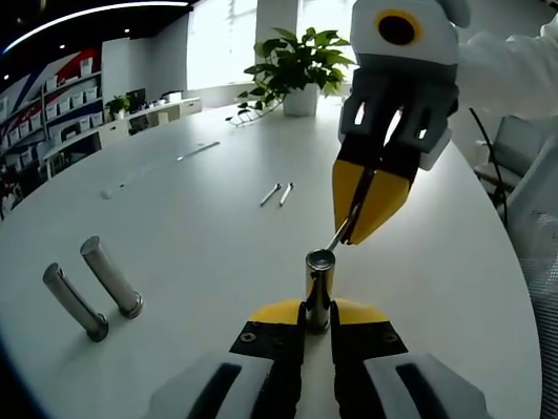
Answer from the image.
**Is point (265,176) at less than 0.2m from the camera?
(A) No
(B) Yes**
A

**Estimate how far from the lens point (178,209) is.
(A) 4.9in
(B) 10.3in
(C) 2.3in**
B

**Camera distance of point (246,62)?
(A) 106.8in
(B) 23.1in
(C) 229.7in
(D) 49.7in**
A

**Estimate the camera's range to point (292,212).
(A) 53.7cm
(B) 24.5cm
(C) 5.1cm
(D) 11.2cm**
B

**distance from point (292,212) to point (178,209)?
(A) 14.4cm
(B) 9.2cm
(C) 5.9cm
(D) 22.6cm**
A

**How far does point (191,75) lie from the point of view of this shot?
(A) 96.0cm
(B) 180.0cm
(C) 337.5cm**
C

